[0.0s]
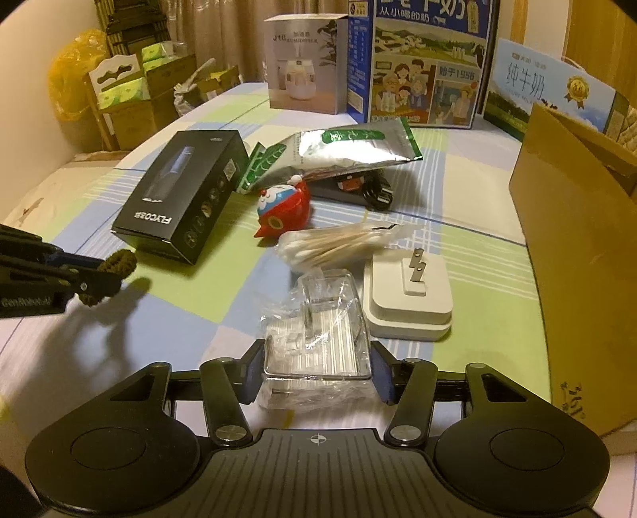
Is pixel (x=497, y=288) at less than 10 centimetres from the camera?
no
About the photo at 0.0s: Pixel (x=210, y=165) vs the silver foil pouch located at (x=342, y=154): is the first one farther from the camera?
no
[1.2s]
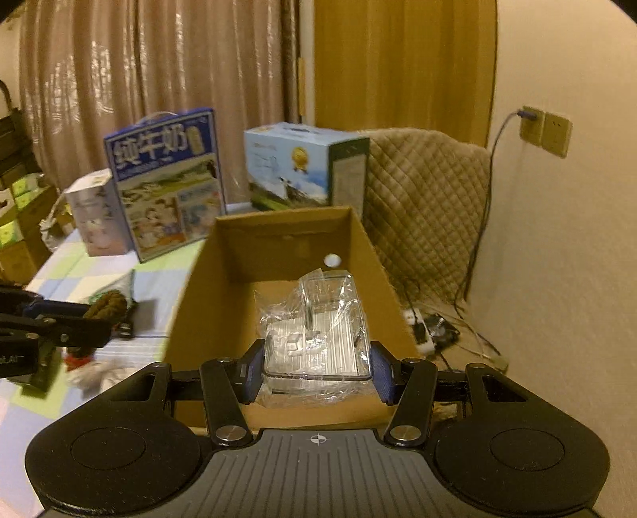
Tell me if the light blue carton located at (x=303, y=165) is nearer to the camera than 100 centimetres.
yes
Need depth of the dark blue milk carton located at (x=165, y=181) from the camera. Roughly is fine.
51 centimetres
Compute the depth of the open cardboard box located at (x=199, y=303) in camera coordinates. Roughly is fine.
33 centimetres
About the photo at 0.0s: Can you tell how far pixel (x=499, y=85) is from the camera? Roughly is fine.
43 centimetres
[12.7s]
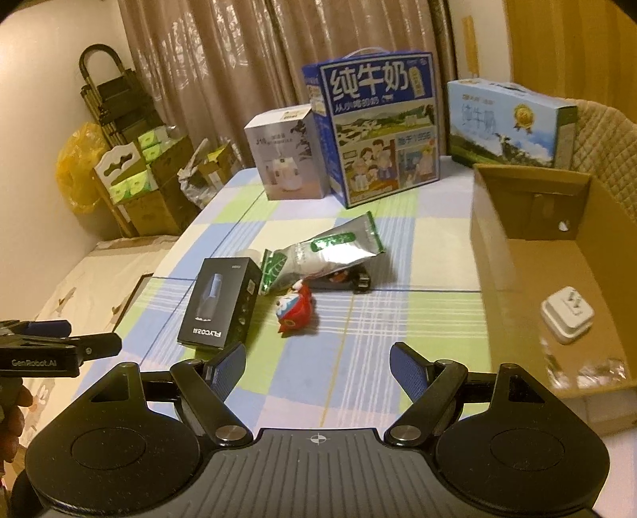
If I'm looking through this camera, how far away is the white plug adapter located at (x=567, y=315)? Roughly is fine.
25 centimetres
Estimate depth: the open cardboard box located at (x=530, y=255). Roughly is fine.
37 centimetres
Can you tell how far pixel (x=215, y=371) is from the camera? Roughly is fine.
9 centimetres
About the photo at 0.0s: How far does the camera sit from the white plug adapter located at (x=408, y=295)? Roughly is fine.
19 centimetres
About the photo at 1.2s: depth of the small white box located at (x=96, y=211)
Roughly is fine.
51 centimetres
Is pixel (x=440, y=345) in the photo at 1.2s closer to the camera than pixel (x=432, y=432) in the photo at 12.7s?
no
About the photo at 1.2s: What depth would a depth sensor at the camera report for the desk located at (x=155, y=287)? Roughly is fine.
50 centimetres
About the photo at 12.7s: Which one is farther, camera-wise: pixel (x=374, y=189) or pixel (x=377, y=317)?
pixel (x=374, y=189)
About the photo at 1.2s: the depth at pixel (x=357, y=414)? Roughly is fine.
31 centimetres
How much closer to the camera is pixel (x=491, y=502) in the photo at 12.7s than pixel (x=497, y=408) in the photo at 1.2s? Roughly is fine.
3 centimetres
